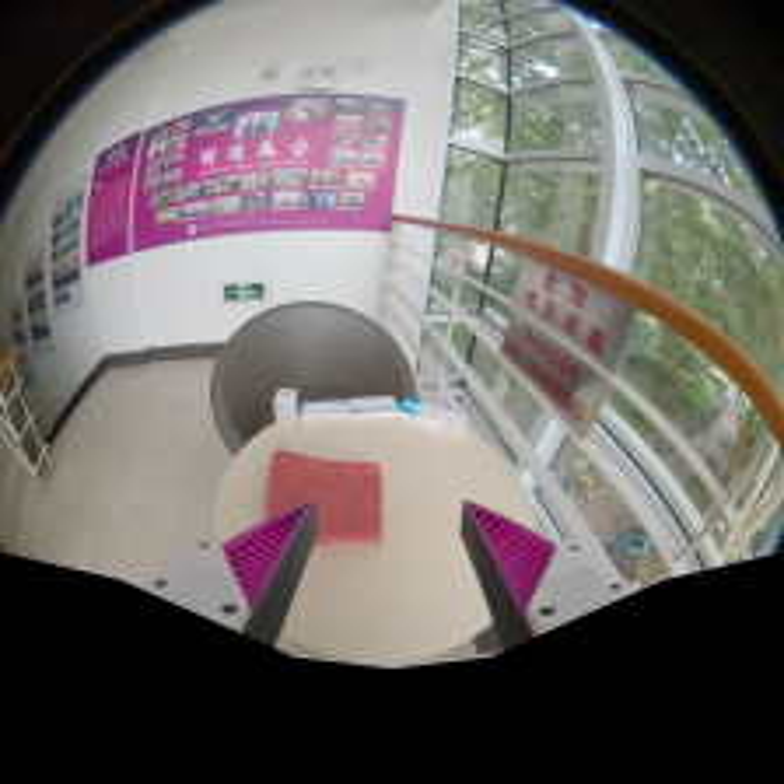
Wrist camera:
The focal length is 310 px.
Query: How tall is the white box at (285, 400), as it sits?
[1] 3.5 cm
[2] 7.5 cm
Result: 2
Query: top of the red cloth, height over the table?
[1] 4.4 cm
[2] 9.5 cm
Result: 1
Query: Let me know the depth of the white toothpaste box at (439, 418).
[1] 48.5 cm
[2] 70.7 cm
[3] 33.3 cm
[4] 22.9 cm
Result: 2
